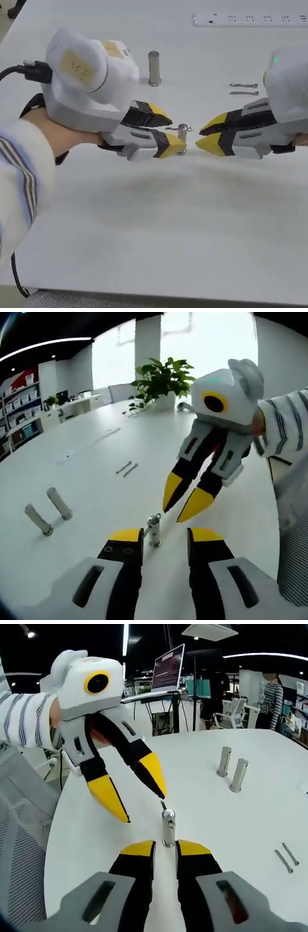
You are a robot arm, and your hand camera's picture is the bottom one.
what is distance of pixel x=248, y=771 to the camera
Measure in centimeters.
I'd say 28.3 centimeters.
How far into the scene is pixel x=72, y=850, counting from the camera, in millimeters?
That's 160 millimeters.
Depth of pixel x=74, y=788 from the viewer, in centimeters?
Pixel x=74, y=788 sits about 29.3 centimeters away.
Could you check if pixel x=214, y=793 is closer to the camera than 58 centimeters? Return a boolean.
true
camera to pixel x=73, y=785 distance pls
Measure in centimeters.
30.0 centimeters or so.
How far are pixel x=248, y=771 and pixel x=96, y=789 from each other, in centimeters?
About 33.7 centimeters, straight-line.
